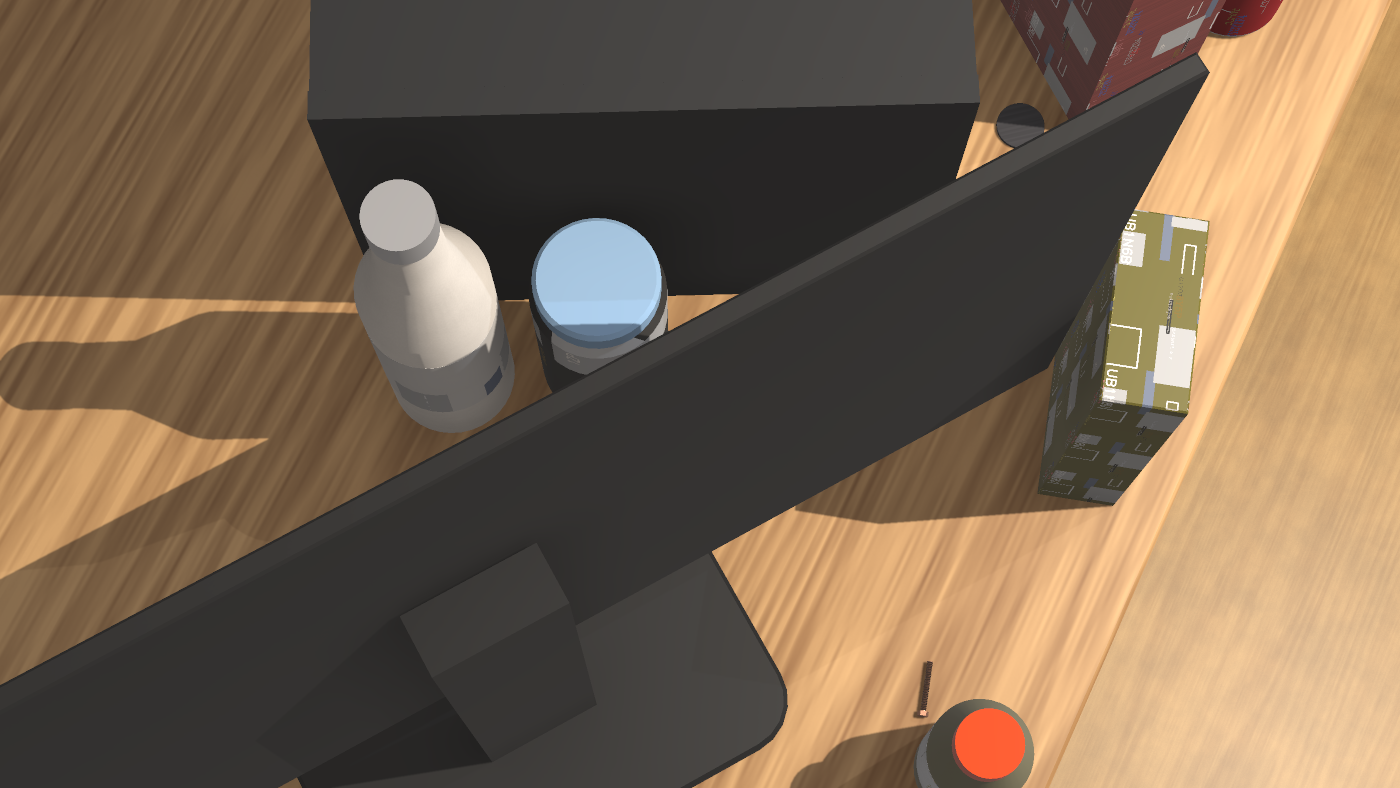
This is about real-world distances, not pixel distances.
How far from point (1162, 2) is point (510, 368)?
347 mm

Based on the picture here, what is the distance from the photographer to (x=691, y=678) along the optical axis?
1.10 meters

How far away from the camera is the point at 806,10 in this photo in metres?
0.94

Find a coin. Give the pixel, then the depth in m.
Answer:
(1019, 124), 1.181 m

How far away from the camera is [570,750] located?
1.09 m

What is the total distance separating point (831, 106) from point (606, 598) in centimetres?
24.1

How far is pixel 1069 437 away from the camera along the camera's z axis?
1042mm

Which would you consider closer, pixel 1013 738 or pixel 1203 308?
pixel 1013 738

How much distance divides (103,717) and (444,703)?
1.162 feet

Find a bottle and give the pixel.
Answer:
(975, 748)

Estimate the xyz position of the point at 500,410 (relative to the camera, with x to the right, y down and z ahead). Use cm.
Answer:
(-9.7, 0.8, 114.3)

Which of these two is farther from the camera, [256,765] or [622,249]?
[622,249]

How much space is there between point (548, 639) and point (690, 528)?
11.5 cm

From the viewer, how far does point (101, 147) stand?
1.18 metres

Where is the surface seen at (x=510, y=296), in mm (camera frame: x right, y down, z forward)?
(-93, -48, 1152)

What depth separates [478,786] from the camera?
1.08 meters

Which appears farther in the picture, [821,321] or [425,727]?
[425,727]

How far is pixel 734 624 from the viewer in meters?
1.11

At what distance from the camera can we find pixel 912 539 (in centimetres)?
112.7
